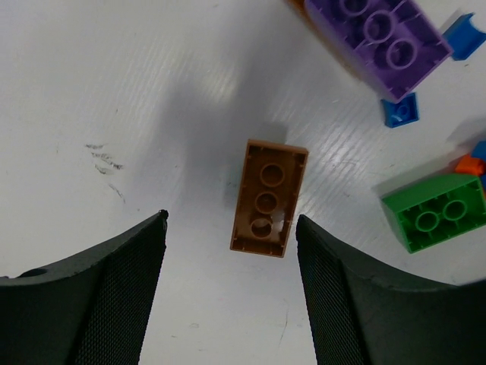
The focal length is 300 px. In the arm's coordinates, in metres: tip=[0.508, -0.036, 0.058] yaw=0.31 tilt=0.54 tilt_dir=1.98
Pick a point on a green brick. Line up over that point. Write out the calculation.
Green brick: pixel (441, 208)
Spot straight below the gripper: (233, 207)
Error right in the image ≈ 0.119 m
Error up in the image ≈ -0.002 m
Image right, in the arm's axes = (cos(yaw), sin(yaw)) = (cos(0.31), sin(0.31)) = (0.952, 0.305)
Image up, in the arm's axes = (-sin(yaw), cos(yaw)) = (-0.305, 0.952)
Move = error right × image right + error up × image up = 0.119 × (0.952, 0.305) + (-0.002) × (-0.305, 0.952) = (0.114, 0.034) m
Goal = tip + move = (0.508, -0.036) + (0.114, 0.034) = (0.622, -0.002) m
Length of the move = √(0.114² + 0.034²) = 0.119 m
Lined up before the move (within 0.02 m)? 0.119 ≥ 0.02, so no
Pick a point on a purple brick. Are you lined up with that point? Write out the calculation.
Purple brick: pixel (387, 38)
Spot straight below the gripper: (233, 207)
Error right in the image ≈ 0.069 m
Error up in the image ≈ 0.084 m
Image right, in the arm's axes = (cos(yaw), sin(yaw)) = (cos(0.31), sin(0.31)) = (0.952, 0.305)
Image up, in the arm's axes = (-sin(yaw), cos(yaw)) = (-0.305, 0.952)
Move = error right × image right + error up × image up = 0.069 × (0.952, 0.305) + 0.084 × (-0.305, 0.952) = (0.040, 0.101) m
Goal = tip + move = (0.508, -0.036) + (0.040, 0.101) = (0.548, 0.065) m
Length of the move = √(0.040² + 0.101²) = 0.109 m
Lined up (within 0.02 m)? 0.109 ≥ 0.02, so no
